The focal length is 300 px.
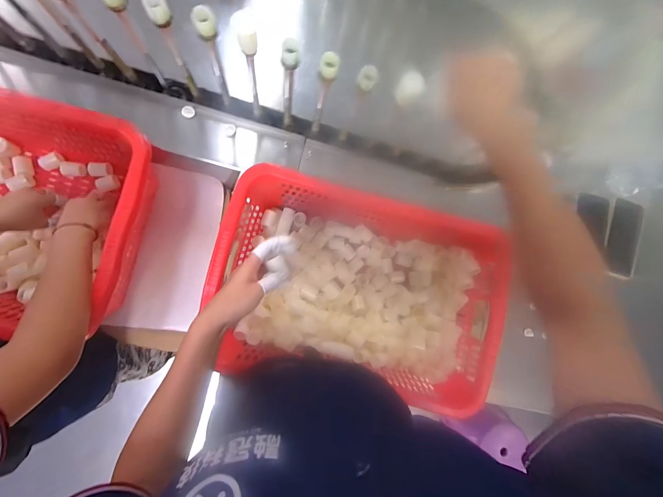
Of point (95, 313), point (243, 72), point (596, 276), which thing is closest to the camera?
point (596, 276)

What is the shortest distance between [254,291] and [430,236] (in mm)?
457

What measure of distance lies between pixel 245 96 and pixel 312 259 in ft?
2.535

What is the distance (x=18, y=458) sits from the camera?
19.40 inches

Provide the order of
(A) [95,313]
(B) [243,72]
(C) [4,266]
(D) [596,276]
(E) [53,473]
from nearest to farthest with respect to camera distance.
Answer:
(D) [596,276]
(A) [95,313]
(C) [4,266]
(B) [243,72]
(E) [53,473]

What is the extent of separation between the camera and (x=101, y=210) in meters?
0.575

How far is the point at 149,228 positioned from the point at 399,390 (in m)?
0.600

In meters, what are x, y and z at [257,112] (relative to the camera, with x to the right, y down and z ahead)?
(-0.126, -0.232, 0.512)

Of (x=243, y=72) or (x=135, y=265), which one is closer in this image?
(x=135, y=265)

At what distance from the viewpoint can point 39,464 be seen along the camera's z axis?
5.512 ft

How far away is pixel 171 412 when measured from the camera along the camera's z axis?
371mm

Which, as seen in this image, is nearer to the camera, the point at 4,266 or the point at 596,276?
the point at 596,276

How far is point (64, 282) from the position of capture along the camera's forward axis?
1.684 ft

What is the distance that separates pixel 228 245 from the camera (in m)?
0.511

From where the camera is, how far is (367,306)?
670 mm

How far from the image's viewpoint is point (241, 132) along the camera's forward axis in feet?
2.068

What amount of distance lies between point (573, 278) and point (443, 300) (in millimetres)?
397

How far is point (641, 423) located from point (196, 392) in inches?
17.30

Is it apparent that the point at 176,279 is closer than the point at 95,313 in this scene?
No

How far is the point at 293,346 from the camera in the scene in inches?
23.26

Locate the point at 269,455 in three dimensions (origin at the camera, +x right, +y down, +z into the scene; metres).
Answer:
(-0.046, 0.153, 0.223)

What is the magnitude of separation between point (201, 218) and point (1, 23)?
1.287 ft

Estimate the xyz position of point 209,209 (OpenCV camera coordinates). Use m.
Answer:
(-0.270, -0.087, 0.666)
